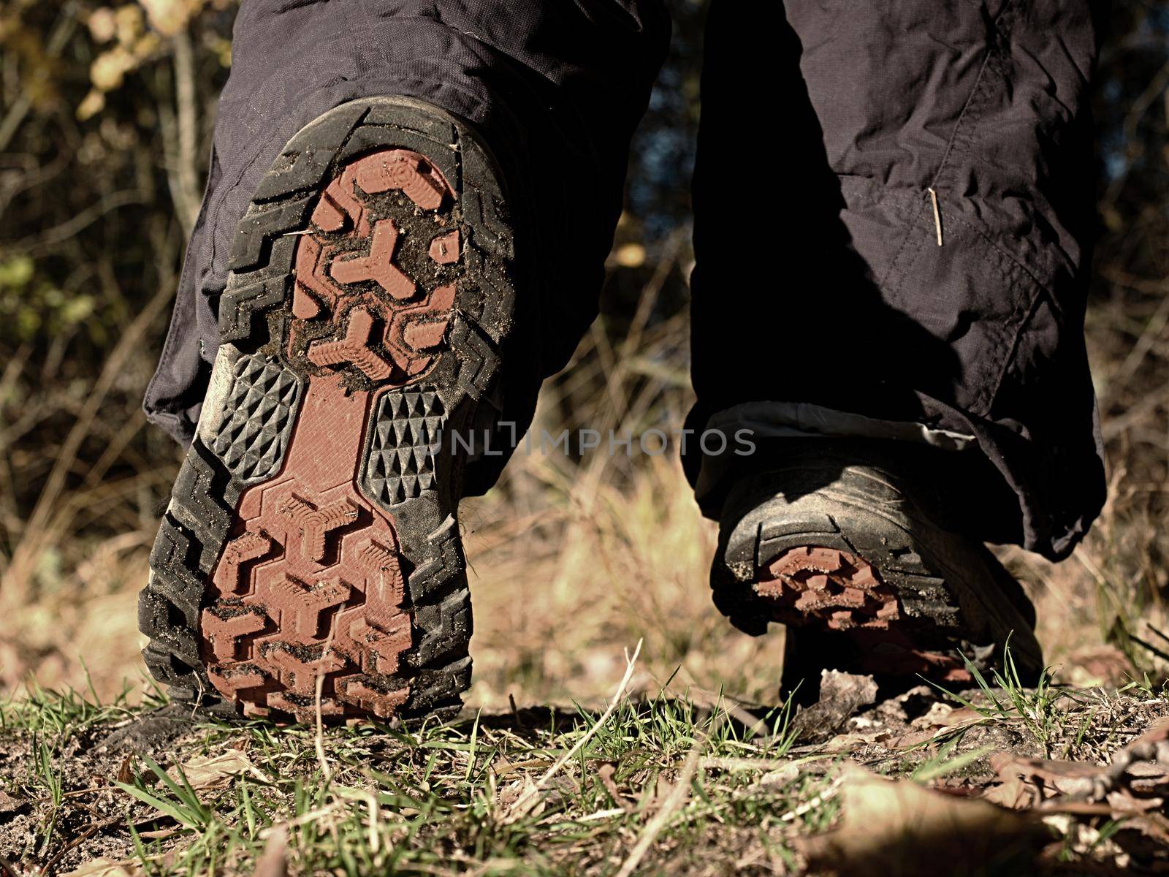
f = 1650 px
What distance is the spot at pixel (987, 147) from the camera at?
803 millimetres.
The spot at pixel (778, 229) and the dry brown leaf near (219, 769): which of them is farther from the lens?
The spot at pixel (778, 229).
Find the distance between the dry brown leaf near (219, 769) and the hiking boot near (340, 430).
162 millimetres.
